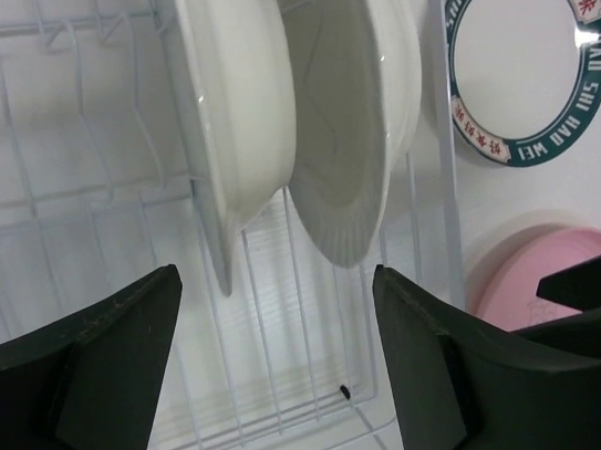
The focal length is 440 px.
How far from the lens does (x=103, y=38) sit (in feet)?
0.845

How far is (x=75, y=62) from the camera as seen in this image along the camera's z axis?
0.256 m

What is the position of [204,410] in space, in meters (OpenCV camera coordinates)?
(-0.073, 0.141, 0.328)

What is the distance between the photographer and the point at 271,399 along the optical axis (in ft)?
1.133

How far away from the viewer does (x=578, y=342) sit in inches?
7.18

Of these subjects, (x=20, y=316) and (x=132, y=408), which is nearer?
(x=132, y=408)

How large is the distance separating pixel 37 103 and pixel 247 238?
0.156 meters

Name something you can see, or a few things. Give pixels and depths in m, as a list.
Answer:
- teal-rimmed plate (528, 60): 0.360 m

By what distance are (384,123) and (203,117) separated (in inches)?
2.38

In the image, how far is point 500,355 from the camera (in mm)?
71

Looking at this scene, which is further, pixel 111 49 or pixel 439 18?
pixel 439 18

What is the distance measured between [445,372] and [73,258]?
0.856ft

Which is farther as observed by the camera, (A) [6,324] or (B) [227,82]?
(A) [6,324]

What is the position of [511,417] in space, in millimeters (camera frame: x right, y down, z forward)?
(28, 26, 58)

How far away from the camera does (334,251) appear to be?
0.660ft

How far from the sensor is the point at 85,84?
0.851 ft

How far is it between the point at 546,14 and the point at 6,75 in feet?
1.311

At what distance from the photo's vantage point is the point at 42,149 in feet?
0.848
